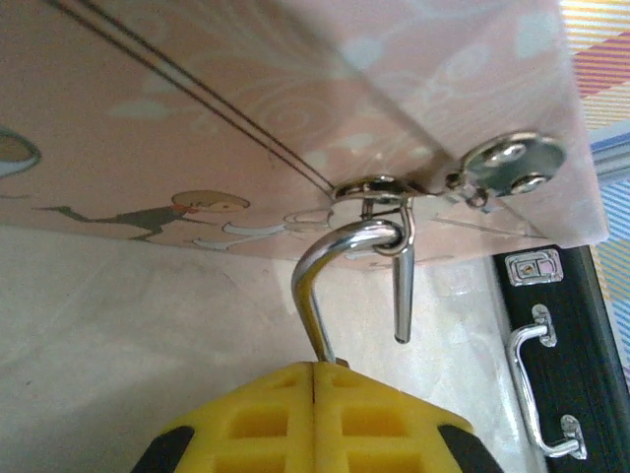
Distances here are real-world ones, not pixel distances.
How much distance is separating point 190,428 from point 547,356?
0.353 meters

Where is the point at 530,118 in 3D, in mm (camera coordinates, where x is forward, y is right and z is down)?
(55, 32, -17)

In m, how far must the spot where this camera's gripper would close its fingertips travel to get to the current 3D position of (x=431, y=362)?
0.127

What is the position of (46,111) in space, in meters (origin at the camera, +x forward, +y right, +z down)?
(0.043, -0.029, -0.014)

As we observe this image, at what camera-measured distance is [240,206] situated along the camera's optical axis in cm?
7.5

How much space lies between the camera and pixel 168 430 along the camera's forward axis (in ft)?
0.203

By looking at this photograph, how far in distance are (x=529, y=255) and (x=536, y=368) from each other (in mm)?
100

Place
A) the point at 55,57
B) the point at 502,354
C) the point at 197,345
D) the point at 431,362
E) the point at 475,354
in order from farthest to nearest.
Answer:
the point at 502,354
the point at 475,354
the point at 431,362
the point at 197,345
the point at 55,57

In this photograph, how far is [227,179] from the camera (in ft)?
0.207

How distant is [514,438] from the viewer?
0.932 feet

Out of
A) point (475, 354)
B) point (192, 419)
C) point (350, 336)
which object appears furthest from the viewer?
point (475, 354)

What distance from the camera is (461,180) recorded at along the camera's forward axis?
0.072 meters

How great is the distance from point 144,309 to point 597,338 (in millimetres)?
354

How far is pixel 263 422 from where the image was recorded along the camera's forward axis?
0.071 m

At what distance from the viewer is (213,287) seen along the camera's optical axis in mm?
102

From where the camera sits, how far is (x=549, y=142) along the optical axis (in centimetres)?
6.1

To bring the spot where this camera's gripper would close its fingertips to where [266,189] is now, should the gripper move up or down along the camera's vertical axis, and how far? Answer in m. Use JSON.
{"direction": "up", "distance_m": 0.044}

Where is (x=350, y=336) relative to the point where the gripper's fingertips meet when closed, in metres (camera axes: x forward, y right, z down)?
(0.054, 0.015, 0.002)

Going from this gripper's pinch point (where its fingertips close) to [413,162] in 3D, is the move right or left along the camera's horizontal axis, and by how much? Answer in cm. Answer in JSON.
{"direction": "right", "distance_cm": 1.6}

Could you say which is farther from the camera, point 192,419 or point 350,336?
point 350,336

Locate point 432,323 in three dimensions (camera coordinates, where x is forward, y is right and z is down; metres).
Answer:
(0.211, 0.067, 0.047)

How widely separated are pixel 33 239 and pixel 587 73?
1.812 ft

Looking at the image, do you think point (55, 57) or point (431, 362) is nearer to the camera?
point (55, 57)

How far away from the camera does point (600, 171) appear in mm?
589

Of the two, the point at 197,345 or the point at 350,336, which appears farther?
the point at 350,336

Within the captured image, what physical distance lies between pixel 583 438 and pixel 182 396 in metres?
0.364

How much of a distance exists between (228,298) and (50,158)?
0.062 meters
